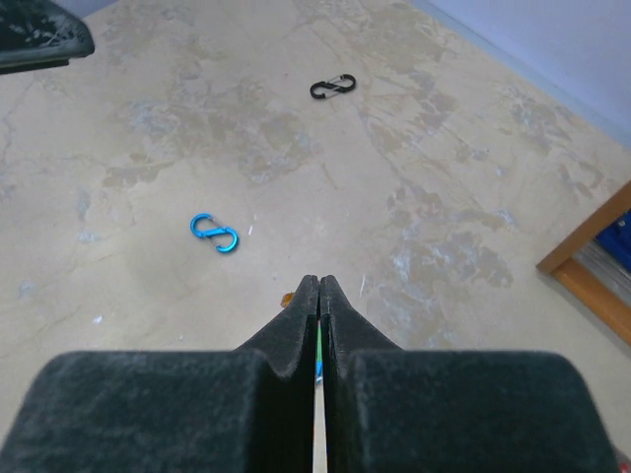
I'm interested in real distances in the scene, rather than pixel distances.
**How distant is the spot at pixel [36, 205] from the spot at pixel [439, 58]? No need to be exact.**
45 centimeters.

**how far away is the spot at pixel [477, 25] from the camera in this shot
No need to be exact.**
45 centimeters.

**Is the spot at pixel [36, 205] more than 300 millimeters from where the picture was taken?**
Yes.

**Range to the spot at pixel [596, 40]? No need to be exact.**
36 centimeters.

